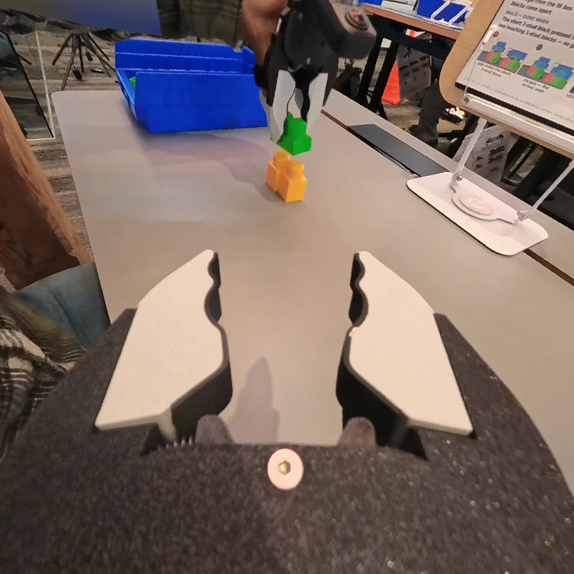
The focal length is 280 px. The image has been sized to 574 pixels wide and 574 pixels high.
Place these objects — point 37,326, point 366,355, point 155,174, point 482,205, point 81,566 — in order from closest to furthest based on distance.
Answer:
point 81,566, point 366,355, point 37,326, point 155,174, point 482,205

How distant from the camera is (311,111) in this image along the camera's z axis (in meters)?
0.374

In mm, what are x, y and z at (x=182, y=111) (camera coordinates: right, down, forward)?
(-194, -329, 509)

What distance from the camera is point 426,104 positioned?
2.204 meters

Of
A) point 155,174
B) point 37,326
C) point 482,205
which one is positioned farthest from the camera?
point 482,205

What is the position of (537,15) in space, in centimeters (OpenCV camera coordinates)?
(33.0, -35.9, 35.4)

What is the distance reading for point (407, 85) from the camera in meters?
2.511

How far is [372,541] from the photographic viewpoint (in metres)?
0.044

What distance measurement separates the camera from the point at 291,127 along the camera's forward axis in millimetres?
366

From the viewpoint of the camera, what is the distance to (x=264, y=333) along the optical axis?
295mm

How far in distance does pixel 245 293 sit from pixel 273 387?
11.0cm

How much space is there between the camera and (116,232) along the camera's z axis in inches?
13.80

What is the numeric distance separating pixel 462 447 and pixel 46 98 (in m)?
3.170

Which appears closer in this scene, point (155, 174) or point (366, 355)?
point (366, 355)

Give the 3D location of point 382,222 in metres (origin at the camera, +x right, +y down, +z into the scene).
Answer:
(0.155, -0.106, 0.452)

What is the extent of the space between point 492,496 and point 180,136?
63.0 cm

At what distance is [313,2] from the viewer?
26.3cm

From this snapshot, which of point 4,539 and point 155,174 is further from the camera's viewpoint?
point 155,174

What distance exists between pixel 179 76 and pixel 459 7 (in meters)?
2.139

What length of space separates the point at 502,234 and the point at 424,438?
0.553 metres

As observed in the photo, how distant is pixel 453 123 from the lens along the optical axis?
10.289ft

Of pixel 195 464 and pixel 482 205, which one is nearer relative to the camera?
pixel 195 464
